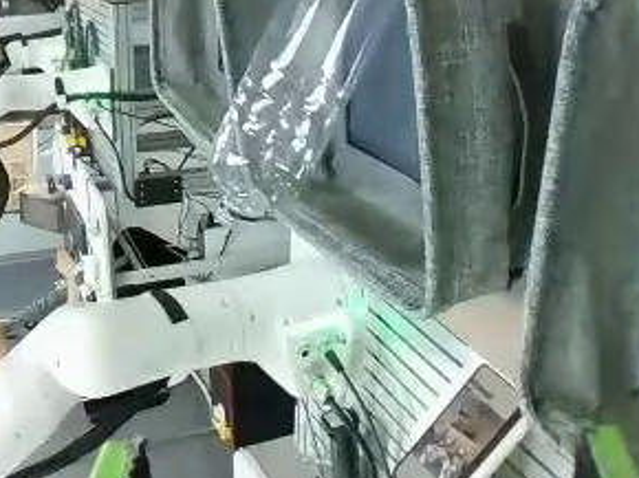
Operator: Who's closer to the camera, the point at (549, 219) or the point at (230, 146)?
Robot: The point at (549, 219) sits closer.
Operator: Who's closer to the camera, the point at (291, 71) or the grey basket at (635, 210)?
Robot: The grey basket at (635, 210) sits closer.
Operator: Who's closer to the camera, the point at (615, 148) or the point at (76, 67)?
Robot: The point at (615, 148) sits closer.
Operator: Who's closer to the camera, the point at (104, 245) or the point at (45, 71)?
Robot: The point at (45, 71) sits closer.
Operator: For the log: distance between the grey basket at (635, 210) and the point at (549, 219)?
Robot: ~6.1 centimeters
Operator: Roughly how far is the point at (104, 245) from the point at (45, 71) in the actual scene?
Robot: ~64.5 centimeters
